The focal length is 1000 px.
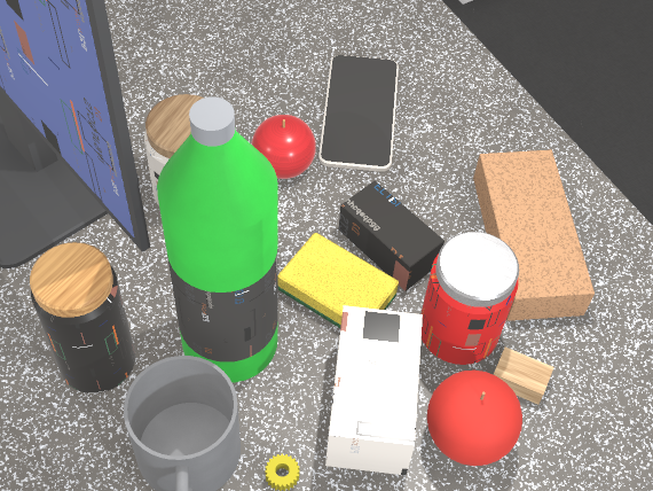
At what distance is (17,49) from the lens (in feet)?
2.543

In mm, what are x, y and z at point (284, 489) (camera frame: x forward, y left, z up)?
(838, 35, -204)

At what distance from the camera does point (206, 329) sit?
821mm

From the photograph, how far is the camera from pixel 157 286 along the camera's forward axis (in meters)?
0.951

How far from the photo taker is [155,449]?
855 mm

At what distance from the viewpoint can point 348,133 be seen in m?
1.056

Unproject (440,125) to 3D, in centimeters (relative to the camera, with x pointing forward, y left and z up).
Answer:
(107.8, -12.3, 12.9)

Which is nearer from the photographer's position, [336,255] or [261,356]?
[261,356]

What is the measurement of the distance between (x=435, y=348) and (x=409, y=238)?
0.108 m

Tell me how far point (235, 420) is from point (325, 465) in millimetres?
110

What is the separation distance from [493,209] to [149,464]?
1.334ft

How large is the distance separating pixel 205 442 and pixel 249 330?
0.110m

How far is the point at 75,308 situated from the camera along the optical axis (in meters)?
0.766

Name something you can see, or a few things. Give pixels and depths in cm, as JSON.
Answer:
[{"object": "box", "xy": [390, 234], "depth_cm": 94.2}, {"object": "phone", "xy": [360, 114], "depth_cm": 107.2}, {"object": "block", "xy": [524, 374], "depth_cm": 89.2}]

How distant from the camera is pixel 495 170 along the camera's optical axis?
0.993 metres

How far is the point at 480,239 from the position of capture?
2.802ft
